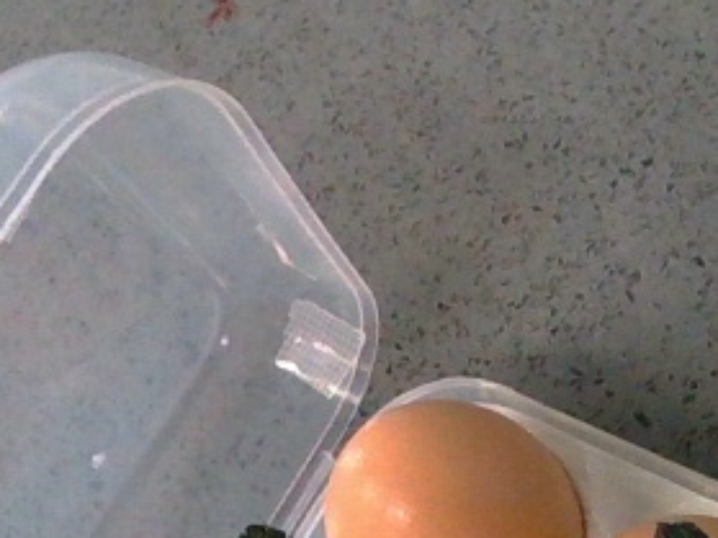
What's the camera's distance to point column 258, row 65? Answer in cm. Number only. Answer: 31.4
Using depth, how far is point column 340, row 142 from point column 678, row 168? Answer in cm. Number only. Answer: 9.3
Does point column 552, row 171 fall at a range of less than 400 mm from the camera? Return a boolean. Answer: true
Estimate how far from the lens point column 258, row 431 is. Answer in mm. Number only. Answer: 243
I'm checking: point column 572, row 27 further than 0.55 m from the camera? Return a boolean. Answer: false
